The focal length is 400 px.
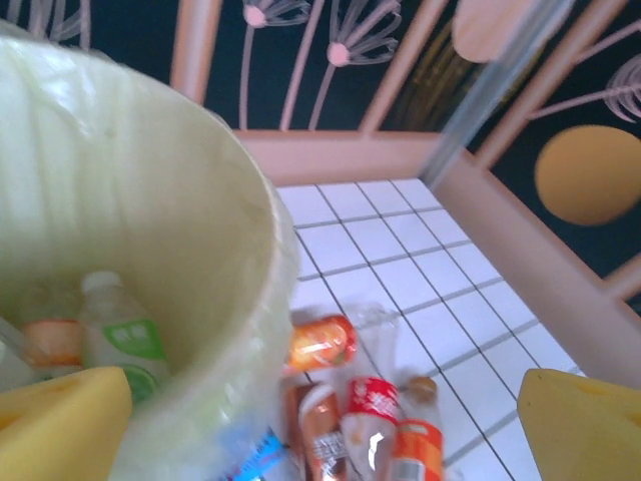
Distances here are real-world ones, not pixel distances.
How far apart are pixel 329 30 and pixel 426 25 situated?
0.180m

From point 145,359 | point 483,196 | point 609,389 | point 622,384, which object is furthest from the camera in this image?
point 483,196

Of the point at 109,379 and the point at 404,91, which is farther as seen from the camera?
the point at 404,91

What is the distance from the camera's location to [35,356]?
324mm

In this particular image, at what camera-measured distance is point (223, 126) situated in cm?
26.3

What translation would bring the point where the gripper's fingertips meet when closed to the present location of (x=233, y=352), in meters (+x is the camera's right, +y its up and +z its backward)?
(-0.035, -0.010, -0.065)

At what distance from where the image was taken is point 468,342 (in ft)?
2.096

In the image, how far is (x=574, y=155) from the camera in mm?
716

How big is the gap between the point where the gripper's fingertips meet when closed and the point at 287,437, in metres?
0.363

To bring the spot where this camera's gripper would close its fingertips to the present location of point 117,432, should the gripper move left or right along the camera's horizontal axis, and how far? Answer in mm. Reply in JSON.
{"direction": "left", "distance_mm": 48}

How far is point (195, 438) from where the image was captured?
0.469ft

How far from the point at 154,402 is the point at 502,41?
2.773 ft

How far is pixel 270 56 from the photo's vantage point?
53.1cm

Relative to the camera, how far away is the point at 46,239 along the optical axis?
346 mm

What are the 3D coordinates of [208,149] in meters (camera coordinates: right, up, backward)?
(-0.075, 0.064, -0.272)

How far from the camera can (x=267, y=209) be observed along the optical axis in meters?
0.230

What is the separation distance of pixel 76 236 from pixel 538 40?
0.821 m

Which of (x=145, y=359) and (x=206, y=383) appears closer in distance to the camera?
(x=206, y=383)

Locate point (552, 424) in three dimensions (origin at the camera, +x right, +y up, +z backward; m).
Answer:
(0.049, -0.038, -0.082)

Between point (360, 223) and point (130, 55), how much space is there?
451 mm

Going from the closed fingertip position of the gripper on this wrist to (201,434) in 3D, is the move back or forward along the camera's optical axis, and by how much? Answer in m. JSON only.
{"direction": "forward", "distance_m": 0.051}

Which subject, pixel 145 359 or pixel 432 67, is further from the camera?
pixel 432 67

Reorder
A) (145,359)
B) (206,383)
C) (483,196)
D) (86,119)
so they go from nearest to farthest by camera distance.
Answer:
1. (206,383)
2. (86,119)
3. (145,359)
4. (483,196)

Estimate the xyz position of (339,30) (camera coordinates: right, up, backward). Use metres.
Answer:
(0.029, 0.297, -0.551)

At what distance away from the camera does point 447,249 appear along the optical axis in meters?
0.788

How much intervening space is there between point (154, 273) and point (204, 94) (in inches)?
11.01

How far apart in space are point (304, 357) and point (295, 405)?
57 mm
